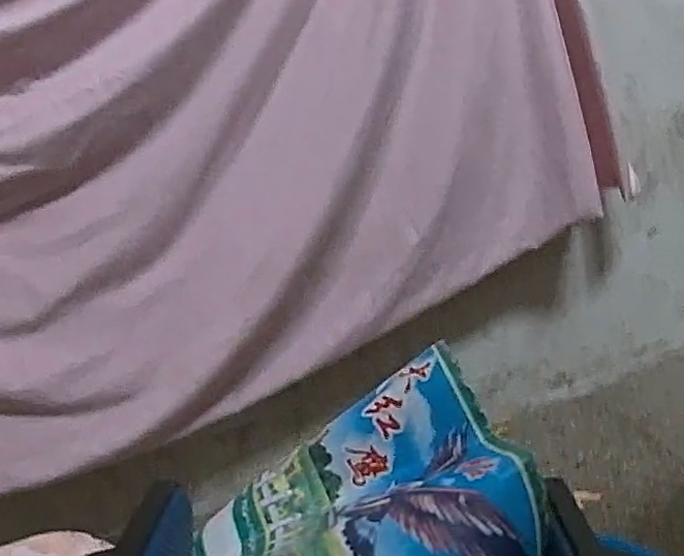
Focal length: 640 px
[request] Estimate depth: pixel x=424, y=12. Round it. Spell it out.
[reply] Ninety-eight centimetres
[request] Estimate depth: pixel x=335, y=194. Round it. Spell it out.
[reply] One hundred centimetres
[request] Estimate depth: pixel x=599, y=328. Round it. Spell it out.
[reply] One hundred twenty-three centimetres
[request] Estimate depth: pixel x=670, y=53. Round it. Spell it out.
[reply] One hundred twelve centimetres
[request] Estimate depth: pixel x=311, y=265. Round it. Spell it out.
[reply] One hundred two centimetres
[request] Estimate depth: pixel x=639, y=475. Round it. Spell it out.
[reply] Ninety-six centimetres
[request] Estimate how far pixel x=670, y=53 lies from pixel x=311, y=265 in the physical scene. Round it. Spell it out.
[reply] Eighty-five centimetres
